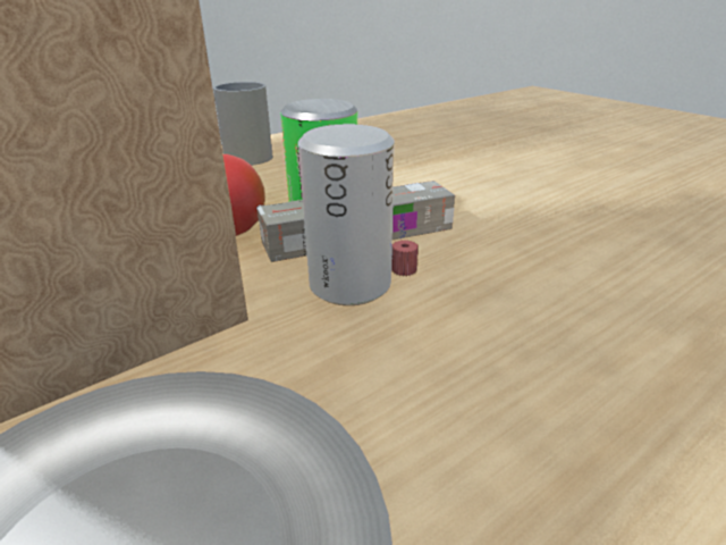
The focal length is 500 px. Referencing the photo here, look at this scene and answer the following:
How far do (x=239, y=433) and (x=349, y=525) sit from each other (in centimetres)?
8.0

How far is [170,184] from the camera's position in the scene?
289 mm

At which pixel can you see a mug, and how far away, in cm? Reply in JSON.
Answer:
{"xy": [244, 120], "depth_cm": 63.8}

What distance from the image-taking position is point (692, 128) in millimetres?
808

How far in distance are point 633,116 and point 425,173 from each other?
19.38 inches

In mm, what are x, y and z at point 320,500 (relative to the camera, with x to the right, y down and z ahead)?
(-19, 103, 227)

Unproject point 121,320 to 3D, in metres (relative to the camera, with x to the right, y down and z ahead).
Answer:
(-0.147, 0.029, 0.303)

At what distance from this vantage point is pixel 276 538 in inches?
8.58

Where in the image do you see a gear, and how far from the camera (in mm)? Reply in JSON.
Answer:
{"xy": [404, 258], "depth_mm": 408}

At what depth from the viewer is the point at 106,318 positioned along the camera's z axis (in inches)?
11.66

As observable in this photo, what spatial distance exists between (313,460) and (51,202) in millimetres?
186

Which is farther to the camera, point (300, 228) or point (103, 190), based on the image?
point (300, 228)

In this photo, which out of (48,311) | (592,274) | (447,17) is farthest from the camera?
(447,17)

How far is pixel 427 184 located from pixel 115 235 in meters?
0.305

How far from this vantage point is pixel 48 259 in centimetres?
26.4

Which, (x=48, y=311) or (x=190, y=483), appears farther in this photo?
(x=48, y=311)

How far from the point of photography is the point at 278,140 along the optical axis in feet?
2.539

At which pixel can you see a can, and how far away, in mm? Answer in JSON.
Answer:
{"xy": [347, 211], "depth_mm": 336}

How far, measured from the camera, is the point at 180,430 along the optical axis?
267 mm

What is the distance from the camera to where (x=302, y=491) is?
9.15 inches
